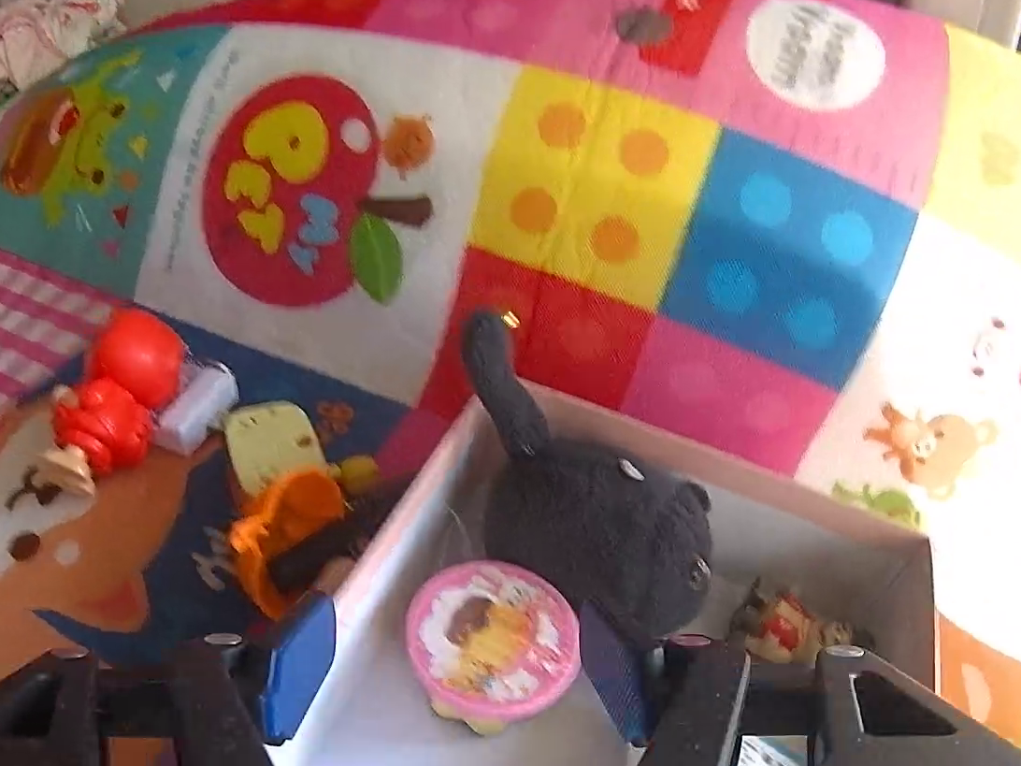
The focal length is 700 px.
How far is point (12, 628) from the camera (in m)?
0.243
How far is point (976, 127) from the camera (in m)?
0.235
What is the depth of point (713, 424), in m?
0.328
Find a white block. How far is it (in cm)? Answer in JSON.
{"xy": [203, 399], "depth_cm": 32.6}
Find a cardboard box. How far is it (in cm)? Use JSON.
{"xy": [409, 503], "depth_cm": 22.6}
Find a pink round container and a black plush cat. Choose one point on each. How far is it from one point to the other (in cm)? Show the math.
Pink round container: at (492, 638), depth: about 21.8 cm
Black plush cat: at (596, 530), depth: about 22.9 cm
Gap across the image: about 4.8 cm
Depth gap = 22.9 - 21.8 = 1.1 cm
Distance = sqrt(gap across the image^2 + depth gap^2) = sqrt(4.8^2 + 1.1^2) = 4.9 cm
